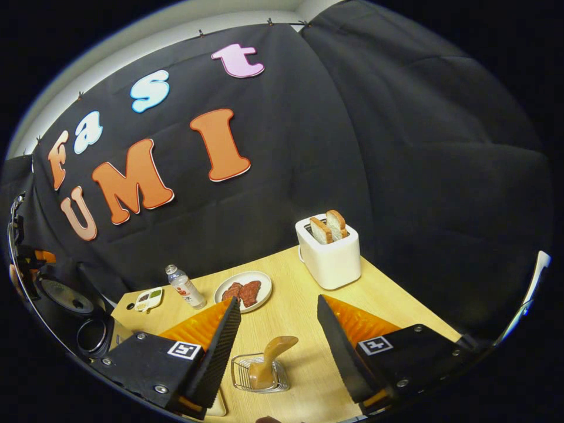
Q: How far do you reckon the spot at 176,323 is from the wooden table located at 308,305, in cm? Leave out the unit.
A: 45
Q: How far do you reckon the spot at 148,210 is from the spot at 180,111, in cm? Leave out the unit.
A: 47
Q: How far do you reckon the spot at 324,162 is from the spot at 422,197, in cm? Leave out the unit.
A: 42
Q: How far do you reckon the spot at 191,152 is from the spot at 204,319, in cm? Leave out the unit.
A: 67
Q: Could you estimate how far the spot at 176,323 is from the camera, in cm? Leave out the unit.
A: 45
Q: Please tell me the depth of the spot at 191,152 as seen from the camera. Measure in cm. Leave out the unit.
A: 61
